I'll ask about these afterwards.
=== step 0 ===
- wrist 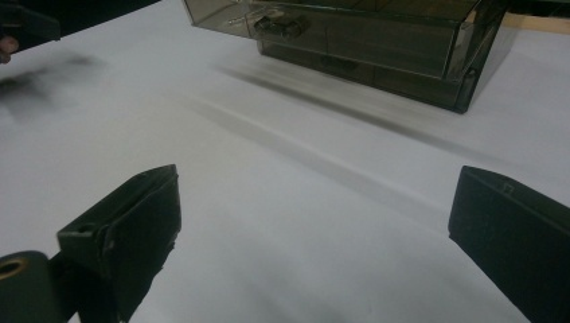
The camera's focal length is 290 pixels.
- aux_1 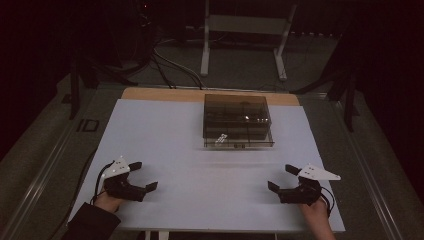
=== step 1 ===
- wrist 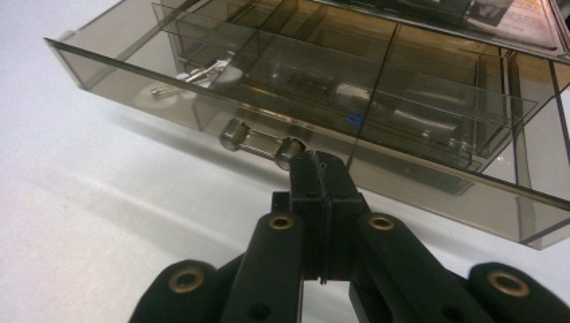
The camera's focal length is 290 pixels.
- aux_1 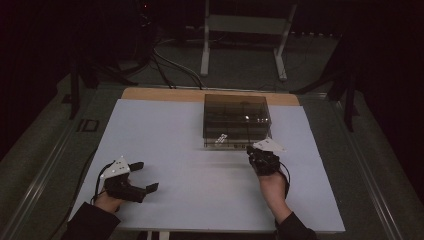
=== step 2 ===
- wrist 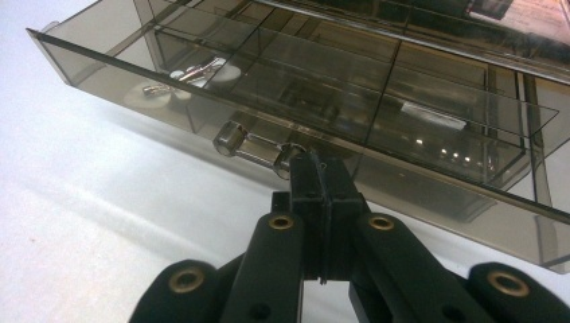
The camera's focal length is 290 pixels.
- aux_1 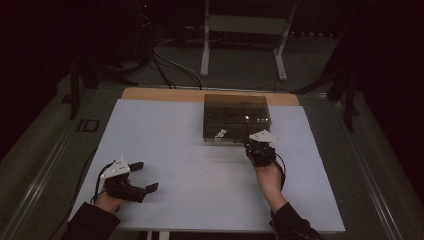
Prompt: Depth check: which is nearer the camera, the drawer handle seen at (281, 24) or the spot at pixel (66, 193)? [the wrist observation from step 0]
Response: The drawer handle seen at (281, 24), I think.

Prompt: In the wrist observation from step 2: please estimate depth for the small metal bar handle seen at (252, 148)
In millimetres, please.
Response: Depth: 132 millimeters.

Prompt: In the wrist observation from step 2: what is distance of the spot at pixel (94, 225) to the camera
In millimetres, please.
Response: It's about 174 millimeters away.

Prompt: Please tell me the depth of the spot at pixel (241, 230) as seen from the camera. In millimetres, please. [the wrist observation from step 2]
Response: Looks like 178 millimeters.

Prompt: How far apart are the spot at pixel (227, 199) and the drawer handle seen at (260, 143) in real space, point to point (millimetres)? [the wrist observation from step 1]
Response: Just about 94 millimeters.

